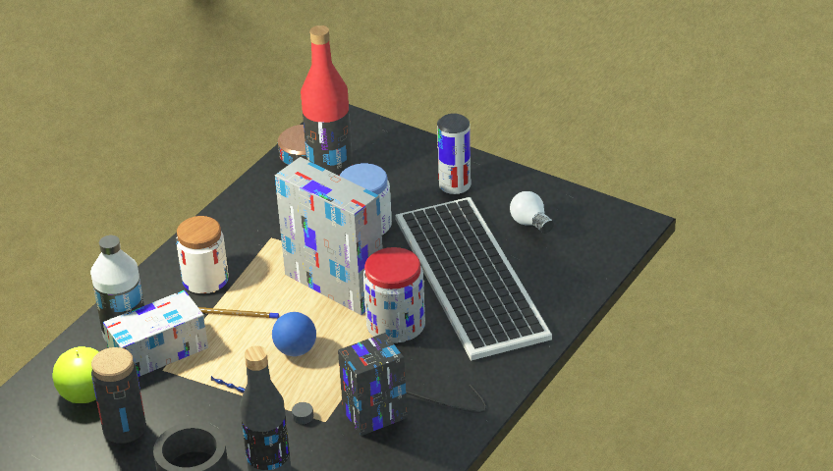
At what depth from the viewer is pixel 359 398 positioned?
8.433 ft

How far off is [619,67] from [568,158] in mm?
404

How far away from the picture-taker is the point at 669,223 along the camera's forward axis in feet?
9.732

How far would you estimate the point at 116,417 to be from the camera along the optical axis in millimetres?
2581

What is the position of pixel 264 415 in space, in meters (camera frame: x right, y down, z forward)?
(-0.203, 0.241, 2.454)

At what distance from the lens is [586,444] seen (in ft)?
11.810

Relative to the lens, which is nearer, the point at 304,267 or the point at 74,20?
the point at 304,267

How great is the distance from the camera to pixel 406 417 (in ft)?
8.661

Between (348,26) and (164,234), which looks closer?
(164,234)

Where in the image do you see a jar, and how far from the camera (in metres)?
(118, 395), 2.555 metres

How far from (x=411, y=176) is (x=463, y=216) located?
0.159 metres

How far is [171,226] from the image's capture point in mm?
4173

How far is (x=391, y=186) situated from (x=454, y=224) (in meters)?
0.162

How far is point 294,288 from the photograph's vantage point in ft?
9.417

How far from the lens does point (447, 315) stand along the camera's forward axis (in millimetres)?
2803

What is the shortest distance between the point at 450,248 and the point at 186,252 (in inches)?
16.44

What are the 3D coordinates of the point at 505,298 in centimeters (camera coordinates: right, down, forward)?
(13.6, 9.7, 281.1)

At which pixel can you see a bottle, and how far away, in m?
(263,417), 2.455 m

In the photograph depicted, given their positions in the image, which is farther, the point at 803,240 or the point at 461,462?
the point at 803,240
